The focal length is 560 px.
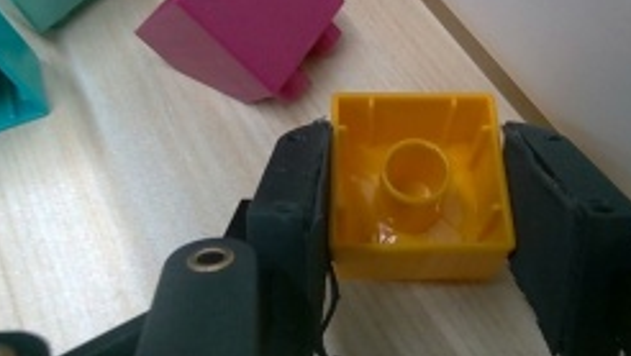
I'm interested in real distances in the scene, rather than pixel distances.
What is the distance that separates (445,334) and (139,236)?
0.07m

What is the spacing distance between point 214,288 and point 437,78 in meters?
0.09

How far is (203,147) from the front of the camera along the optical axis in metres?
0.13

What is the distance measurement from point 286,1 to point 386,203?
0.06 metres

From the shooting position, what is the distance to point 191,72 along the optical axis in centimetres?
13.7

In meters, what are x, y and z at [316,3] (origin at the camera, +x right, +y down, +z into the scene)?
(0.000, -0.040, 0.127)

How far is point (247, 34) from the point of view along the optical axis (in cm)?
11.9

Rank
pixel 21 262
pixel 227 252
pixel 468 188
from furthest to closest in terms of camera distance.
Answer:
pixel 21 262
pixel 468 188
pixel 227 252

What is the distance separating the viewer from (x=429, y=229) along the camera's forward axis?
0.10m

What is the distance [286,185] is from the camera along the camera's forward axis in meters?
0.08

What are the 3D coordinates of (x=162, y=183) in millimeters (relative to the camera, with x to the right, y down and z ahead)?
(-34, 1, 129)

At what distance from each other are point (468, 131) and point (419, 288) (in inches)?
1.29

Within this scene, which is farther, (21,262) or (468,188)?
(21,262)

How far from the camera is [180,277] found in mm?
67

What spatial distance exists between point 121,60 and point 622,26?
116mm

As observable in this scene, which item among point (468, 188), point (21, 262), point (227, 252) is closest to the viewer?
point (227, 252)

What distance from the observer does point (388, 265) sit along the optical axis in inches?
3.82

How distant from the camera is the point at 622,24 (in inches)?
3.13

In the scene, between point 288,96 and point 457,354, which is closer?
point 457,354

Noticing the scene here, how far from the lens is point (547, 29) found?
0.319ft

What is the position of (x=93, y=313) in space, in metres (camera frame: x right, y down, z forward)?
(-0.044, 0.027, 0.118)

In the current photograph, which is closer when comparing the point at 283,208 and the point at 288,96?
the point at 283,208

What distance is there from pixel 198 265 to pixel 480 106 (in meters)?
0.05
